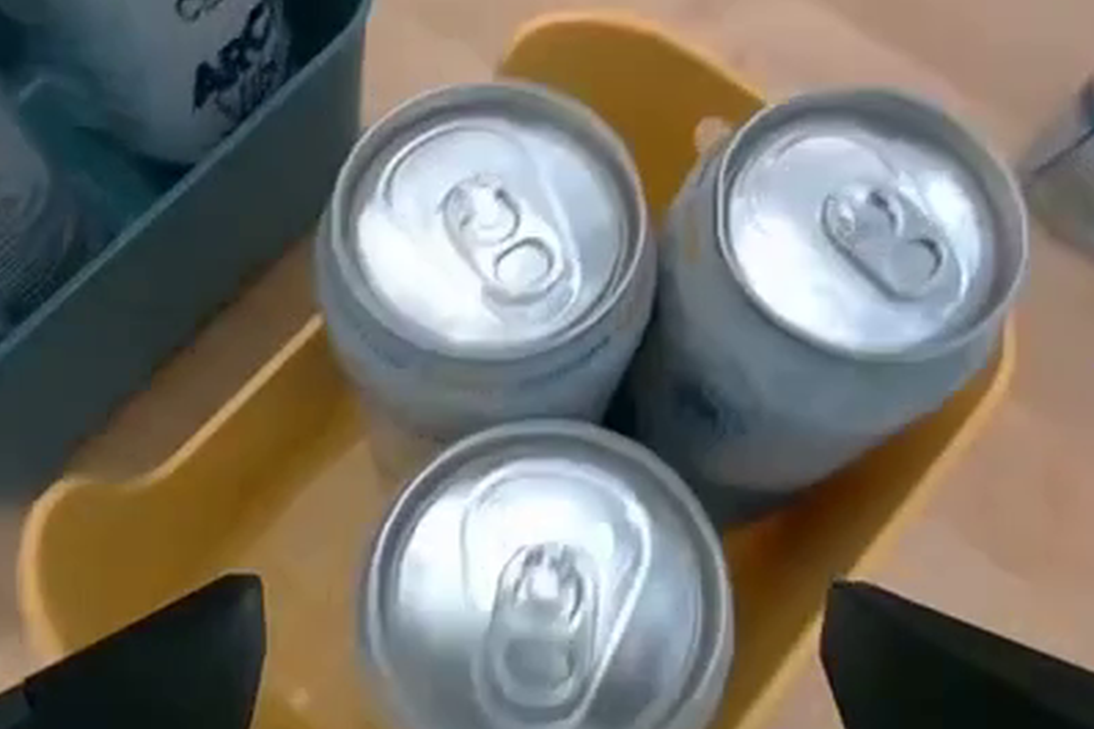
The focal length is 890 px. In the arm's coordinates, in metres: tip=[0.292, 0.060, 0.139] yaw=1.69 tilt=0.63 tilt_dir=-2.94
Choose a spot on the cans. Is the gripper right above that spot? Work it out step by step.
Cans: at (540, 612)
Where the gripper would land: (540, 620)
Gap right in the image ≈ 0.000 m
Gap up in the image ≈ 0.001 m
Image right, in the arm's axes = (cos(yaw), sin(yaw)) = (cos(1.69), sin(1.69)) = (-0.119, 0.993)
Image up, in the arm's axes = (-sin(yaw), cos(yaw)) = (-0.993, -0.119)
Move = gap right · image right + gap up · image up = 0.000 · (-0.119, 0.993) + 0.001 · (-0.993, -0.119) = (-0.001, 0.000) m
Goal = tip + move = (0.292, 0.060) + (-0.001, 0.000) = (0.291, 0.060) m
Length of the move = √((-0.001)² + 0.000²) = 0.001 m
Lined up (within 0.02 m)? 0.001 < 0.02, so yes
